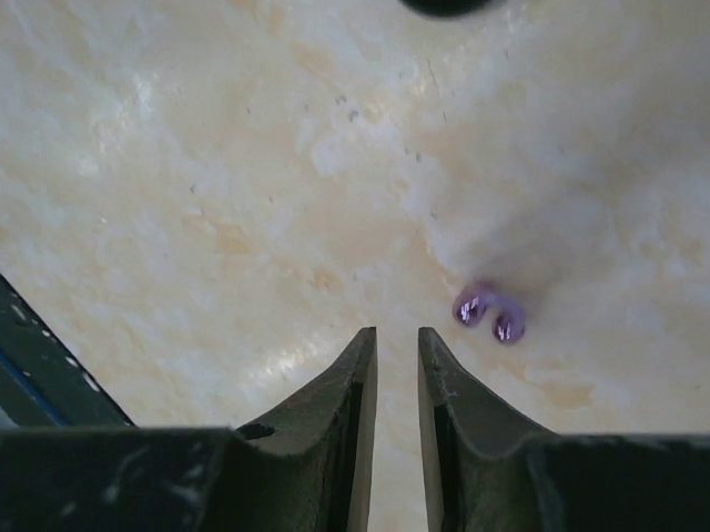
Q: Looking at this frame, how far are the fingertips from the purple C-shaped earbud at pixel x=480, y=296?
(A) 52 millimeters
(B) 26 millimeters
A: (A) 52 millimeters
